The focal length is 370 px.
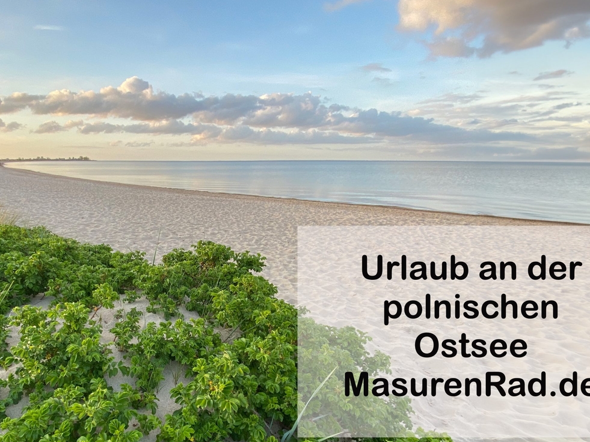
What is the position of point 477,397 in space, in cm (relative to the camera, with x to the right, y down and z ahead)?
(233, 229, 492)

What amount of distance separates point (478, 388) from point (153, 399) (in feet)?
14.1

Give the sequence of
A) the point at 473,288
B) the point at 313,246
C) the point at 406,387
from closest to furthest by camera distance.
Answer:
the point at 406,387 < the point at 473,288 < the point at 313,246

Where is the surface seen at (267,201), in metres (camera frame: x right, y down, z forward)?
(-1.89, -1.28, 24.94)

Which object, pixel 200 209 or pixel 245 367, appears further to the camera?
pixel 200 209

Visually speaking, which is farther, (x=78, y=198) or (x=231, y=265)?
(x=78, y=198)

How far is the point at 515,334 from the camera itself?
260 inches

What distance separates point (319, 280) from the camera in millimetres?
8537

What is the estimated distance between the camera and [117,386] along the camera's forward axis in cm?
316

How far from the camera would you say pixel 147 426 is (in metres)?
2.49

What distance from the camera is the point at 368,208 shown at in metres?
22.9

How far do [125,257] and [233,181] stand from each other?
43872mm

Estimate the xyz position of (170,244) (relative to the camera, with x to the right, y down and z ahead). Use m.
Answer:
(-3.83, 0.74, 11.18)

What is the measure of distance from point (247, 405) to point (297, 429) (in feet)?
1.57

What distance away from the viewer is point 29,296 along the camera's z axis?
442 cm

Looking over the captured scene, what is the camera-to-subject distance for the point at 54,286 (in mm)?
4196

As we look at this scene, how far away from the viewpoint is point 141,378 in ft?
10.1

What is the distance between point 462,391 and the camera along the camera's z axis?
5035 mm

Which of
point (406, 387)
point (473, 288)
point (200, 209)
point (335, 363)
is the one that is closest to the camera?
point (335, 363)

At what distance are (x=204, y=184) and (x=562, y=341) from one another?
39.2 meters

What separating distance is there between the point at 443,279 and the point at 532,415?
4.64 metres

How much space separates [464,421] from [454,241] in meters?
9.43

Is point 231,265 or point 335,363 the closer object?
point 335,363
